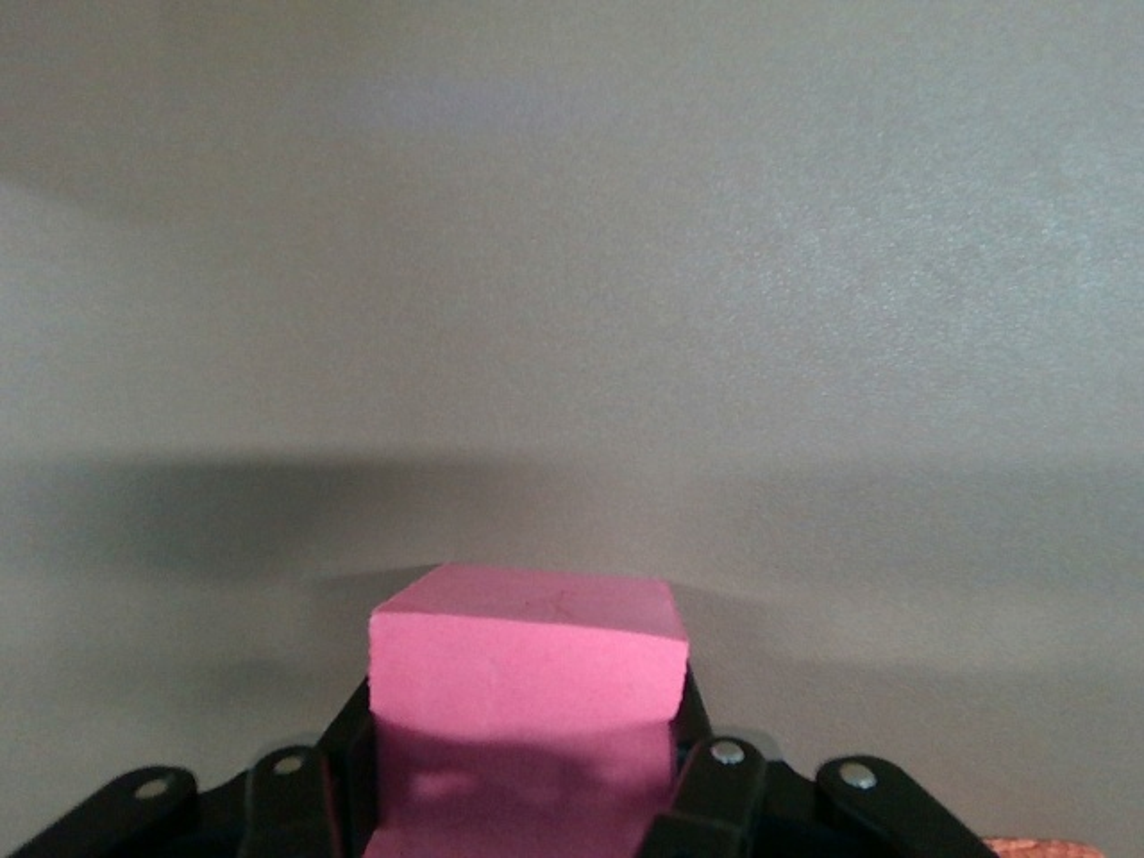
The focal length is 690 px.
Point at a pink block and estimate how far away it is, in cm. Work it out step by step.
Position in the image: (526, 689)
Edge pixels: (373, 710), (673, 715)
Size in the image = √((673 - 373)² + (715 - 710)²) = 300 px
Real size ≈ 5.4 cm
Distance from the camera = focal length × real size / size in the image = 690 × 5.4 / 300 = 12.4 cm
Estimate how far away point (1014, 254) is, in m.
0.172
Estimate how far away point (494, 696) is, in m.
0.122
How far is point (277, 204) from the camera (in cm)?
18.3
